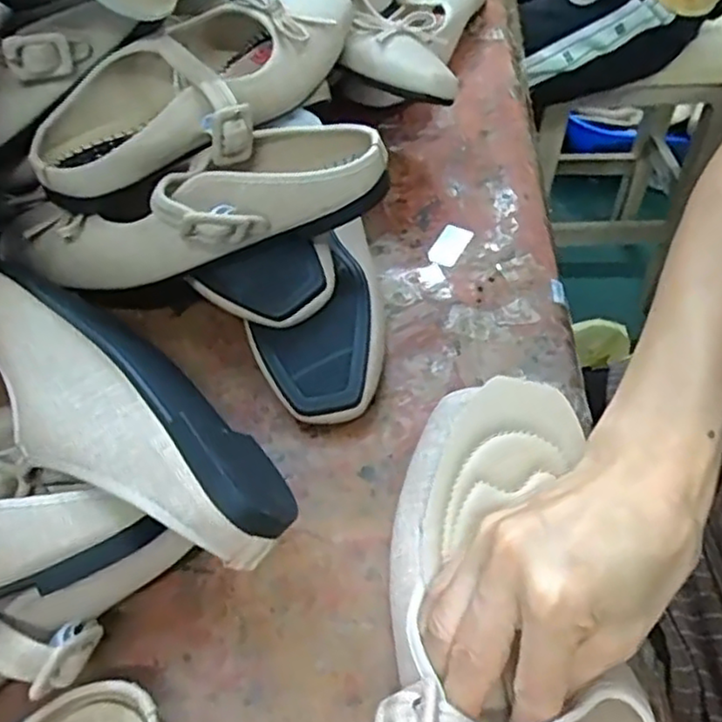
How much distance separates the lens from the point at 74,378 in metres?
0.312

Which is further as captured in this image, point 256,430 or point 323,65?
point 323,65

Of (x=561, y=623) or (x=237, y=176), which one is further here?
(x=237, y=176)

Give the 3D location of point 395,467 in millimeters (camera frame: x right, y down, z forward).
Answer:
(19, 59, 384)

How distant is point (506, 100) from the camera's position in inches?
23.55

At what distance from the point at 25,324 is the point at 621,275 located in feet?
4.315

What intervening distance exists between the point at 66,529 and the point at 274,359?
151 millimetres

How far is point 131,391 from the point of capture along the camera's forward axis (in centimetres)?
31.1

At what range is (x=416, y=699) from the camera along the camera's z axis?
0.265 meters

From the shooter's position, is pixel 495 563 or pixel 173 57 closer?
pixel 495 563

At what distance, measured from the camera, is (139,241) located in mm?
386

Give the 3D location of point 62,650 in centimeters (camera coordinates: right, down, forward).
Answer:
(-12.1, 11.8, 28.0)

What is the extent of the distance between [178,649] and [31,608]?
7.0 centimetres

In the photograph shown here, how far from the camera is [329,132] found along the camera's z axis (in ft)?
1.321

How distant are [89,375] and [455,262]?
0.265m

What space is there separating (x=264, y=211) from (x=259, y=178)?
0.018 meters

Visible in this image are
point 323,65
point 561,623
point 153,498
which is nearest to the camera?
point 561,623

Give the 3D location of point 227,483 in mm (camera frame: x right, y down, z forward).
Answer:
(-55, 50, 284)

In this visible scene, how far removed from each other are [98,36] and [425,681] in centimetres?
39.7

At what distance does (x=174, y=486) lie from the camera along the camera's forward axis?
0.281 metres

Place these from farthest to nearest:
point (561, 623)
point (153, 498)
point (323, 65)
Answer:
1. point (323, 65)
2. point (153, 498)
3. point (561, 623)

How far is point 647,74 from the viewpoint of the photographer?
3.214 feet

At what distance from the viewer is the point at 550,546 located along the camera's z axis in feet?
0.844
